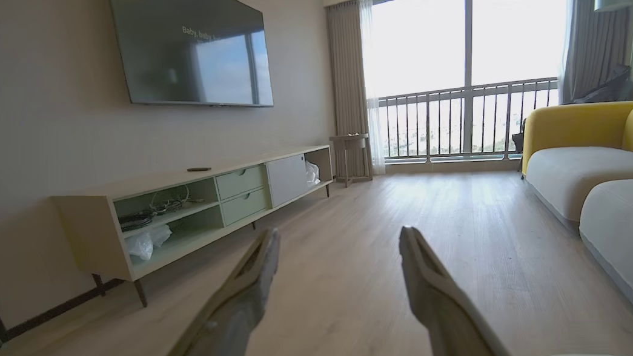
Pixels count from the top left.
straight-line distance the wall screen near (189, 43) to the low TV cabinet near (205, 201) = 0.93 m
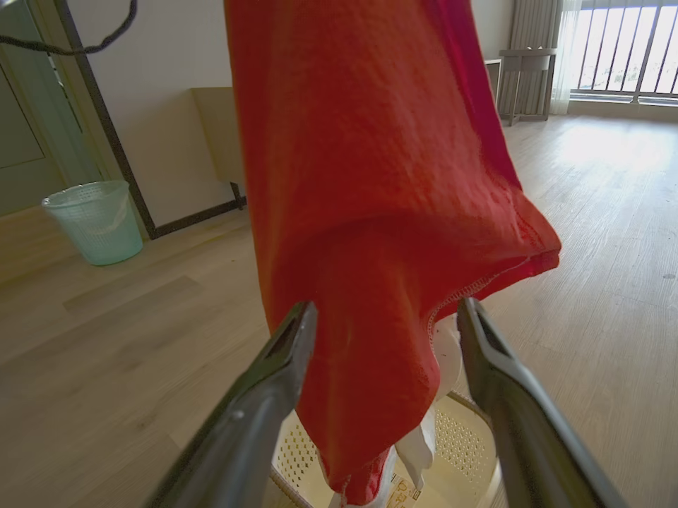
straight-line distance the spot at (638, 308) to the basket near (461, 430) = 0.65 m
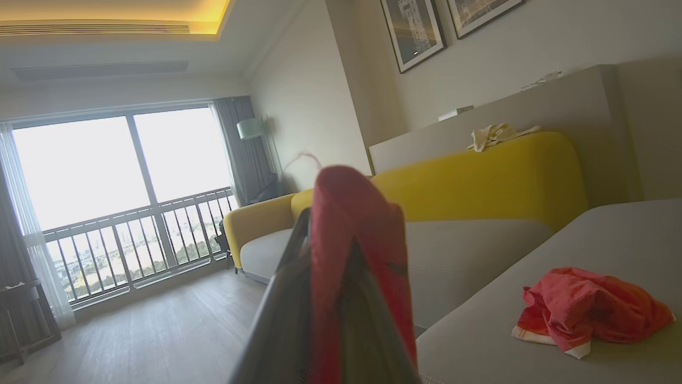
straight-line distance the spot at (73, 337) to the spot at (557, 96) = 3.50 m
